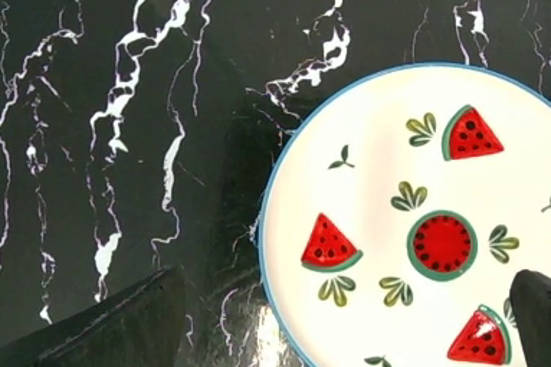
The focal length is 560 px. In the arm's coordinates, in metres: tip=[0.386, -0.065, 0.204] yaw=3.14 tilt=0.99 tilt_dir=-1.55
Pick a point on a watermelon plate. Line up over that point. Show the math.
Watermelon plate: at (438, 241)
Going straight down, the gripper lands at: (367, 287)
Error right in the image ≈ 0.042 m
Error up in the image ≈ 0.028 m
Image right, in the arm's axes = (cos(yaw), sin(yaw)) = (cos(3.14), sin(3.14)) = (-1.000, 0.002)
Image up, in the arm's axes = (-sin(yaw), cos(yaw)) = (-0.002, -1.000)
Move = error right * image right + error up * image up = 0.042 * (-1.000, 0.002) + 0.028 * (-0.002, -1.000) = (-0.042, -0.028) m
Goal = tip + move = (0.386, -0.065) + (-0.042, -0.028) = (0.344, -0.093) m
Length of the move = sqrt((-0.042)^2 + (-0.028)^2) = 0.050 m
Lined up already (within 0.02 m)? 0.050 >= 0.02, so no
